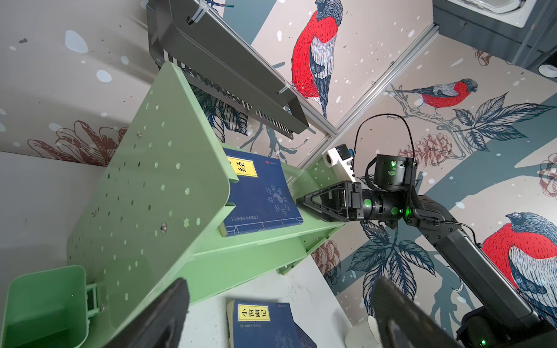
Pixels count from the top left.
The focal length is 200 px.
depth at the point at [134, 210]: 236 millimetres
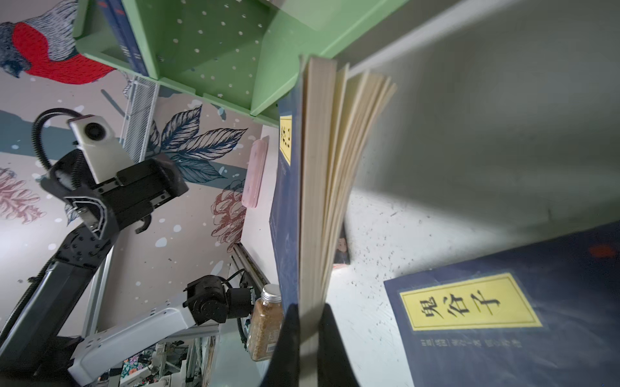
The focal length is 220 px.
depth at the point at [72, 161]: 319 millimetres
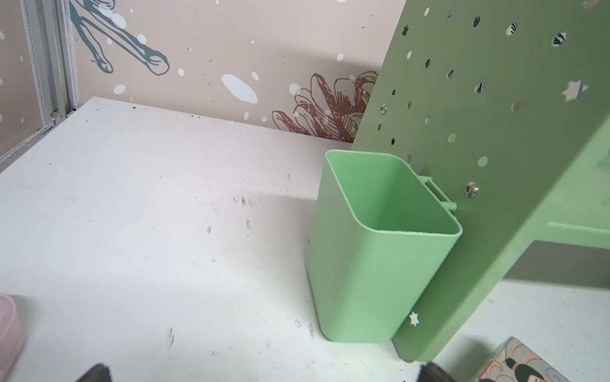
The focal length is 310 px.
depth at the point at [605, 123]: 142 millimetres
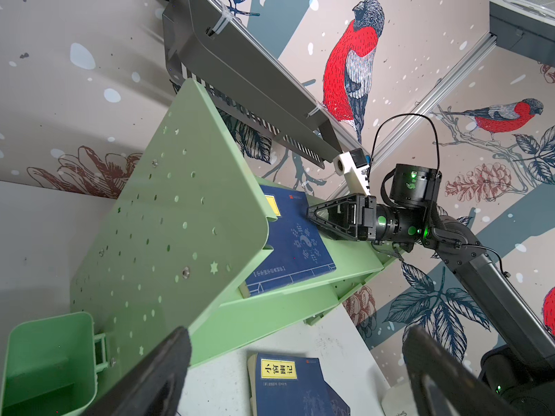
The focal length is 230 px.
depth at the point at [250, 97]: 348 millimetres
